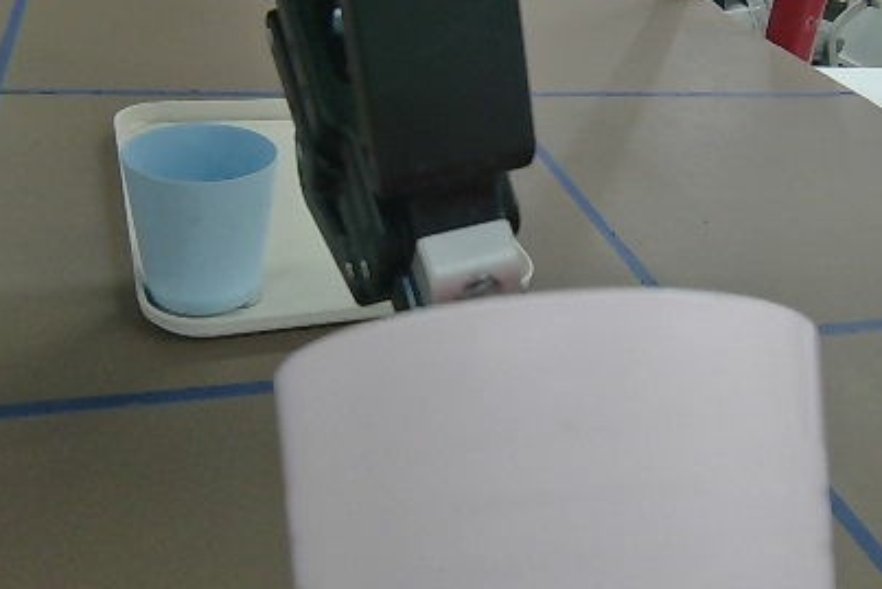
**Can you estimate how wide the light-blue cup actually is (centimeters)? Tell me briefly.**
The width of the light-blue cup is 6.6 centimeters.

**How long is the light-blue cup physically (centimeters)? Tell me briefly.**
From one end to the other, the light-blue cup is roughly 10.1 centimeters.

